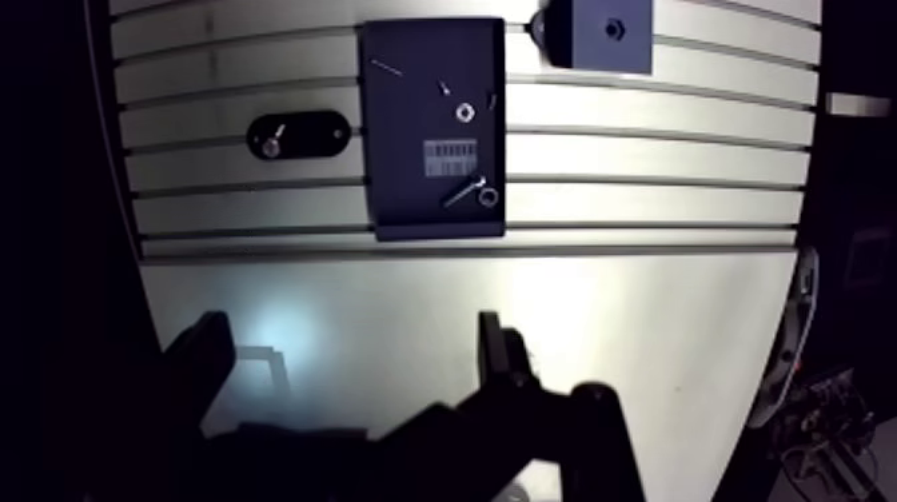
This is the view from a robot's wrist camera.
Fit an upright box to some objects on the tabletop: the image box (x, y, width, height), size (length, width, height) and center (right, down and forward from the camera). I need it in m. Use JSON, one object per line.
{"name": "black oval plate", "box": [246, 111, 105, 49], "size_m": [0.103, 0.042, 0.017], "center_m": [-0.146, -0.112, 0.470]}

